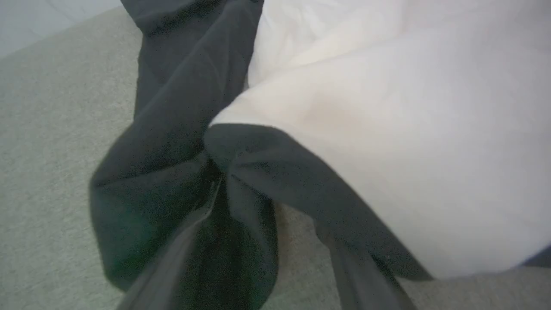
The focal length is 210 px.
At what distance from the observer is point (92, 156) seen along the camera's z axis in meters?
0.132

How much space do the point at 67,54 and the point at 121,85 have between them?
104mm

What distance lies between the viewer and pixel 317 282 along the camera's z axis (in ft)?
0.314

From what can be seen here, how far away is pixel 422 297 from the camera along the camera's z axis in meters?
0.090

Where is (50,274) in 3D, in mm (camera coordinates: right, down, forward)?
(-118, 65, 105)

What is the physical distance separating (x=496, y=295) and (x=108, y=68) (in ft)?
0.946

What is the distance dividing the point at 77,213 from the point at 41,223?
0.025m

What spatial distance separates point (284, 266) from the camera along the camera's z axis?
0.323 feet

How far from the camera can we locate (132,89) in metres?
0.154

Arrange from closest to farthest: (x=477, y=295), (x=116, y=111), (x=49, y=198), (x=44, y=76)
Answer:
(x=477, y=295), (x=49, y=198), (x=116, y=111), (x=44, y=76)

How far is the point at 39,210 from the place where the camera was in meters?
0.120

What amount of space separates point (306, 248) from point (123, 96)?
0.529 ft

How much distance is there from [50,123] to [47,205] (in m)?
0.070

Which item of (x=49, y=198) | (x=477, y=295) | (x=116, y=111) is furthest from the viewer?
(x=116, y=111)

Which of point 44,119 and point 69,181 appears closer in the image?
point 69,181

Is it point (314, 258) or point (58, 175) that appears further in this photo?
point (58, 175)

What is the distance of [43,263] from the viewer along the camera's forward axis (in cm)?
10.7

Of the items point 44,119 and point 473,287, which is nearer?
point 473,287

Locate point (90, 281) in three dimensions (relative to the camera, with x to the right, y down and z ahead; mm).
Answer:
(-91, 65, 101)

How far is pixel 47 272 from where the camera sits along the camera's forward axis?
0.345ft

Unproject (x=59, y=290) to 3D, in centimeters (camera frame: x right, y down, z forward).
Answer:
(-10.9, 7.2, 10.1)

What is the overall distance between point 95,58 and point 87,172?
0.393 feet

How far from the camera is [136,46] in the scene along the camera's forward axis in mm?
175
